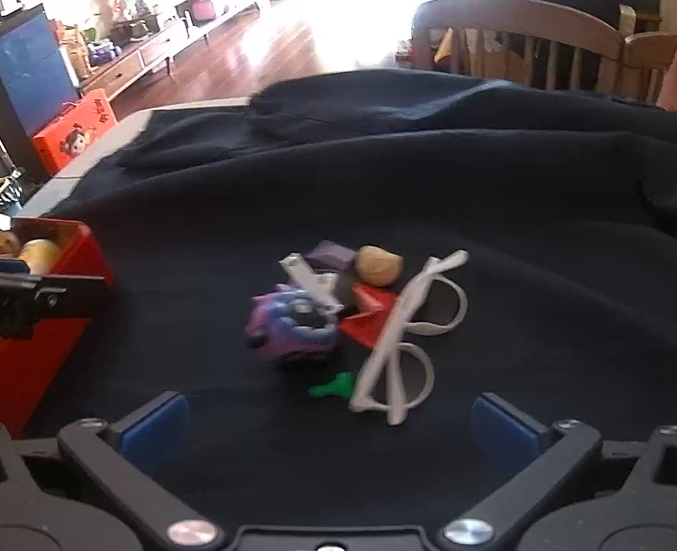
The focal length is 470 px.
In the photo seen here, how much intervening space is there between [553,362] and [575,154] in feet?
0.581

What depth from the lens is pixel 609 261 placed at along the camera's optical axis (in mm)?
300

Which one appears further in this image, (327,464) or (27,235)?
(27,235)

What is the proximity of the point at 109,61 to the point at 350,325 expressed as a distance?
111.39 inches

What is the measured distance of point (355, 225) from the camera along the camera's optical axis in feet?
1.230

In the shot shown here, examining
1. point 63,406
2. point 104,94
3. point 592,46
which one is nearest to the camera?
point 63,406

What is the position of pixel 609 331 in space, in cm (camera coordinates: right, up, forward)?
(16.9, -3.4, 25.8)

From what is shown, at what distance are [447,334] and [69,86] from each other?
2517 mm

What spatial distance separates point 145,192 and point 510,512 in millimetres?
412

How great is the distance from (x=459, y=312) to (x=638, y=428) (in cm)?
13.8

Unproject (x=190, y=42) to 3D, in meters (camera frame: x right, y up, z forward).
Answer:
(-1.084, 1.719, 3.042)

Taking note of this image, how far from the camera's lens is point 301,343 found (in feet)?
0.851

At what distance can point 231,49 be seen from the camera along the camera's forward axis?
127.94 inches

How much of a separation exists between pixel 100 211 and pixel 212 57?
10.783 feet

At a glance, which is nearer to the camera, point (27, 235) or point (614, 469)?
point (614, 469)

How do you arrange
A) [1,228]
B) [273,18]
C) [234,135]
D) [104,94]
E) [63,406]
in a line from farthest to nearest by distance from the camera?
[273,18] → [104,94] → [234,135] → [1,228] → [63,406]

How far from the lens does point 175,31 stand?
9.381 feet

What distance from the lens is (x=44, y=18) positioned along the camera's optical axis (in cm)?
175.2

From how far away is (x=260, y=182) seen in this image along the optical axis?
38.7 cm

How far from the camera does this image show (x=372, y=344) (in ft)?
0.924

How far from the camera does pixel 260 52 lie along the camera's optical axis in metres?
3.083

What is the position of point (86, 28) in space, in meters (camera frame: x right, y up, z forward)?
(-1.568, 1.557, 2.339)

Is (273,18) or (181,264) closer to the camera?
(181,264)
